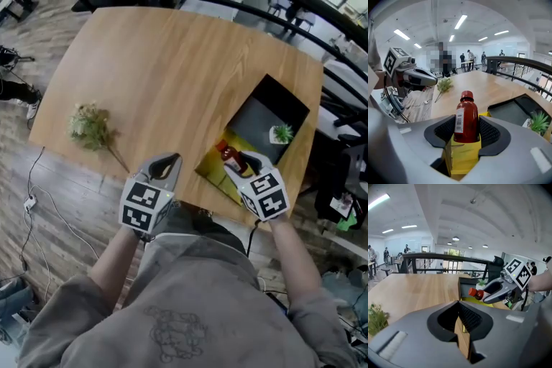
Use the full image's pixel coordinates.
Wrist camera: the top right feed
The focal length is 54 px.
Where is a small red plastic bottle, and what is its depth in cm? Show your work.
Position in the image: (466, 116)
Edges: (455, 116), (478, 116)
Apparent size = 478 − 455 = 23 px
Physical size ≈ 4.1 cm
Distance from the camera = focal length × physical size ÷ apparent size = 54 × 4.1 ÷ 23 = 9.6 cm
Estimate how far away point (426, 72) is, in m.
0.164
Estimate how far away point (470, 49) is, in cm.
527.5
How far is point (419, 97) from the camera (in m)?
1.839
